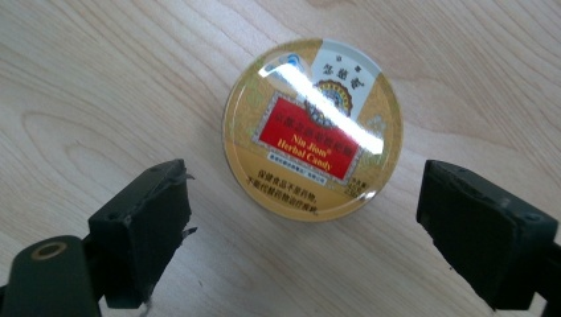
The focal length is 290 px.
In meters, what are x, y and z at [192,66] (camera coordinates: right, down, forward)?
(-0.038, -0.040, 0.125)

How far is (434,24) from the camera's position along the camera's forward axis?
13.3cm

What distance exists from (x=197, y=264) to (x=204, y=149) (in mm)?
53

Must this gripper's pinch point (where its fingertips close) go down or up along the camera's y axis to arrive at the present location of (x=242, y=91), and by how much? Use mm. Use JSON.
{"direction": "up", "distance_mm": 31}

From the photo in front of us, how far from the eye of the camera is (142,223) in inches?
2.59

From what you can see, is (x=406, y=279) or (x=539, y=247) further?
(x=406, y=279)

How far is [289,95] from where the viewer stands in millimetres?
106

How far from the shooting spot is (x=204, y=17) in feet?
0.405

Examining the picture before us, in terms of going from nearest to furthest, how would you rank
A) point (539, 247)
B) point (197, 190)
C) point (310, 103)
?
point (539, 247) < point (310, 103) < point (197, 190)

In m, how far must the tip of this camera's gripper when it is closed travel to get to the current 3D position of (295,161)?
0.007

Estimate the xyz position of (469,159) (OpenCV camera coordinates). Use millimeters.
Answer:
(93, 0, 140)

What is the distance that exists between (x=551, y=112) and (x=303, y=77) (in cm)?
13.1

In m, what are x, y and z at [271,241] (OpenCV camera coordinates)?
(-0.004, 0.039, 0.134)

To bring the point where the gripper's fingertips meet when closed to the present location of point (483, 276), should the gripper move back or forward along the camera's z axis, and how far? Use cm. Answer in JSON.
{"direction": "back", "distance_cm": 4.3}

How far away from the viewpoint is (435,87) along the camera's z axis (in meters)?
0.135

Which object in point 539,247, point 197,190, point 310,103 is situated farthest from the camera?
point 197,190

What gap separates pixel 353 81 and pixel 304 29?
0.038m

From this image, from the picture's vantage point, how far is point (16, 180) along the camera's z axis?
0.122m

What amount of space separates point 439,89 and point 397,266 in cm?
8.8

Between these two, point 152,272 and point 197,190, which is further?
point 197,190

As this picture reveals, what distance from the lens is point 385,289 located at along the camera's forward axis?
142 mm

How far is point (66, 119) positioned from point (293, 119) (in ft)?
0.317

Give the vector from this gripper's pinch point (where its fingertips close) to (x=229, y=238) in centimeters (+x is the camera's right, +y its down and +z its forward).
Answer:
(-3.2, 3.0, 2.0)

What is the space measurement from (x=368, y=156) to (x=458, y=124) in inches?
2.38

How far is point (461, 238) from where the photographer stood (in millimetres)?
76

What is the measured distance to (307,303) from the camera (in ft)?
0.453
